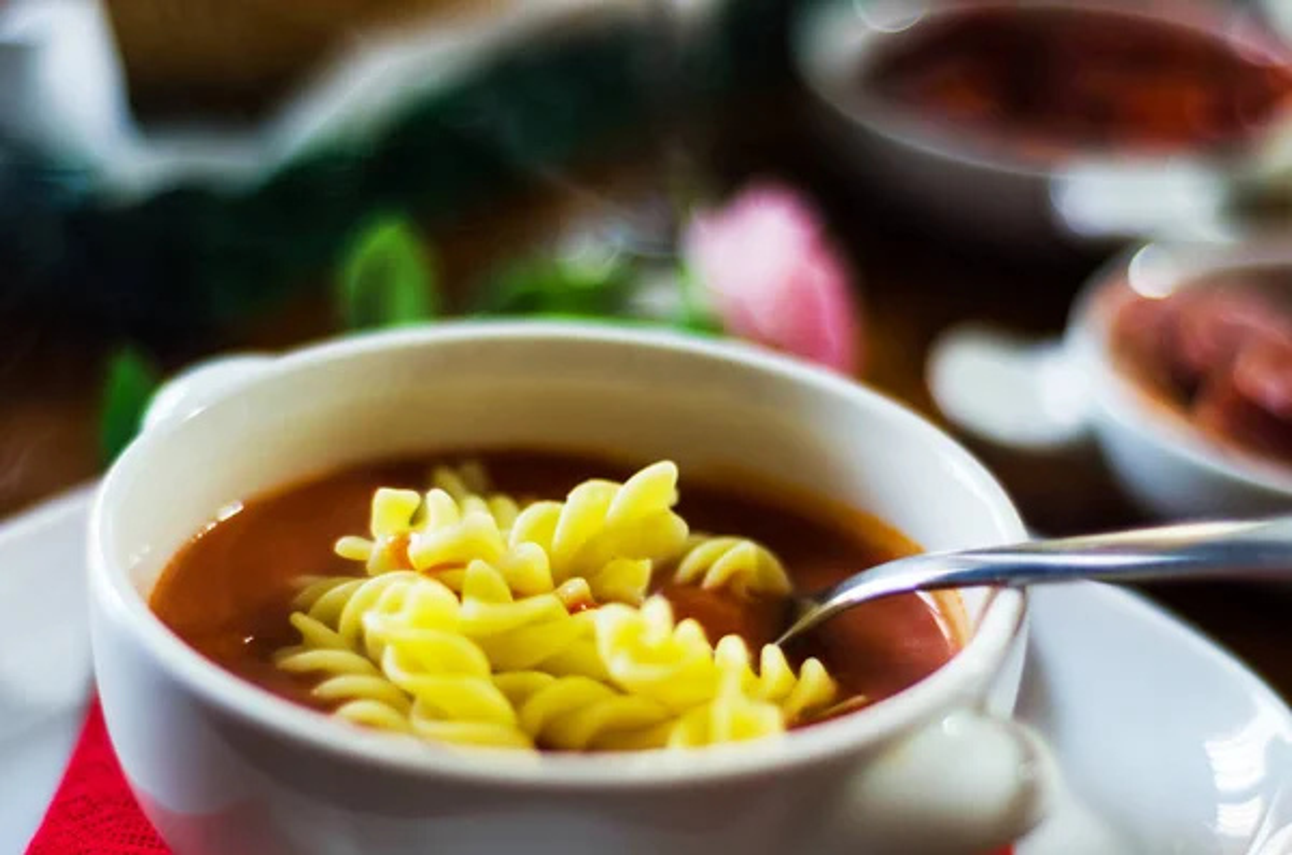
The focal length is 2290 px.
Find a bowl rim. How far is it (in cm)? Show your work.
Pixel: (563, 767)
Edges: (91, 593), (1021, 612)
Span in pixels = √((1021 - 91)² + (612 - 593)²) = 930 px
Real span ≈ 11.6 cm
Distance = focal length × real span / span in pixels = 2290 × 11.6 / 930 = 28.6 cm
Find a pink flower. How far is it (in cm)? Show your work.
Pixel: (776, 276)
Edges: (715, 212), (855, 369)
Span in pixels = √((855 - 715)² + (369 - 212)²) = 210 px
Real span ≈ 4.1 cm
Distance = focal length × real span / span in pixels = 2290 × 4.1 / 210 = 44.7 cm
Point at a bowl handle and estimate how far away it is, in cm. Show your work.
Pixel: (1010, 390)
Edges: (931, 354), (1090, 429)
Span in pixels = √((1090 - 931)² + (429 - 354)²) = 176 px
Real span ≈ 3.6 cm
Distance = focal length × real span / span in pixels = 2290 × 3.6 / 176 = 46.8 cm
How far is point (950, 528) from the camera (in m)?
0.34
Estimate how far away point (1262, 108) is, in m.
0.61
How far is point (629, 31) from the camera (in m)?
0.60
